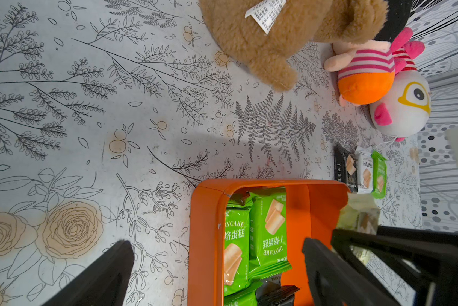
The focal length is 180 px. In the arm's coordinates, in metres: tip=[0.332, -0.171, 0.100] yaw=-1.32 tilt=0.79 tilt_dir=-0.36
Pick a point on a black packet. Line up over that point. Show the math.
Black packet: at (346, 175)
Where the gripper would land: (165, 214)
Offset right in the image ≈ 0.286 m
Offset up in the image ≈ 0.033 m
Image right, in the arm's axes = (cos(yaw), sin(yaw)) = (cos(-1.32), sin(-1.32)) = (0.248, -0.969)
Image up, in the arm's axes = (-sin(yaw), cos(yaw)) = (0.969, 0.248)
Move = offset right * image right + offset up * image up = 0.286 * (0.248, -0.969) + 0.033 * (0.969, 0.248) = (0.103, -0.269) m
New position = tip + move = (0.332, -0.171) + (0.103, -0.269) = (0.435, -0.440) m
Distance to move = sqrt(0.103^2 + (-0.269)^2) = 0.288 m
Already lined up (within 0.02 m)? 0.288 >= 0.02, so no
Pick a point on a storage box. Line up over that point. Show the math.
Storage box: at (317, 199)
Where the gripper would land: (165, 214)
Offset right in the image ≈ 0.208 m
Offset up in the image ≈ 0.001 m
Image right, in the arm's axes = (cos(yaw), sin(yaw)) = (cos(-1.32), sin(-1.32)) = (0.248, -0.969)
Image up, in the arm's axes = (-sin(yaw), cos(yaw)) = (0.969, 0.248)
Move = offset right * image right + offset up * image up = 0.208 * (0.248, -0.969) + 0.001 * (0.969, 0.248) = (0.053, -0.201) m
New position = tip + move = (0.332, -0.171) + (0.053, -0.201) = (0.385, -0.372) m
Distance to move = sqrt(0.053^2 + (-0.201)^2) = 0.208 m
Already lined up (within 0.02 m)? 0.208 >= 0.02, so no
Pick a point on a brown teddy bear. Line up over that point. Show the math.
Brown teddy bear: at (339, 20)
Where the gripper would land: (165, 214)
Offset right in the image ≈ 0.186 m
Offset up in the image ≈ 0.210 m
Image right, in the arm's axes = (cos(yaw), sin(yaw)) = (cos(-1.32), sin(-1.32)) = (0.248, -0.969)
Image up, in the arm's axes = (-sin(yaw), cos(yaw)) = (0.969, 0.248)
Move = offset right * image right + offset up * image up = 0.186 * (0.248, -0.969) + 0.210 * (0.969, 0.248) = (0.250, -0.128) m
New position = tip + move = (0.332, -0.171) + (0.250, -0.128) = (0.582, -0.299) m
Distance to move = sqrt(0.250^2 + (-0.128)^2) = 0.281 m
Already lined up (within 0.02 m)? 0.281 >= 0.02, so no
